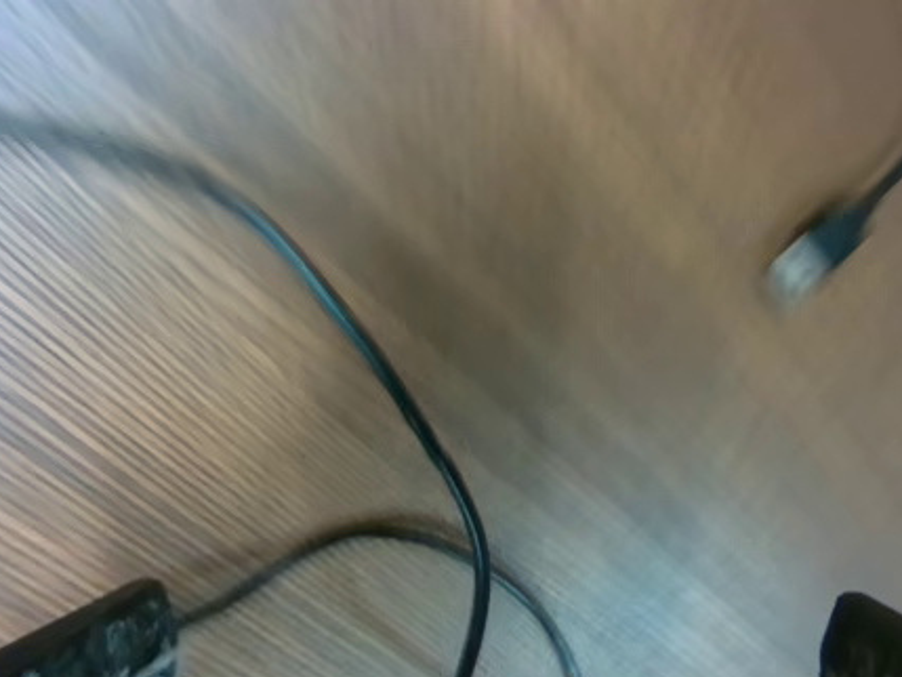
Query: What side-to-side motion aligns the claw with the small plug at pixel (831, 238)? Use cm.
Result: Right: 9.2 cm.
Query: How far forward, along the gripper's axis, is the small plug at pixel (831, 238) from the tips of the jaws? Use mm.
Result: 119 mm.
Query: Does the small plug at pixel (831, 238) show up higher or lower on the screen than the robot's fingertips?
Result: Higher.
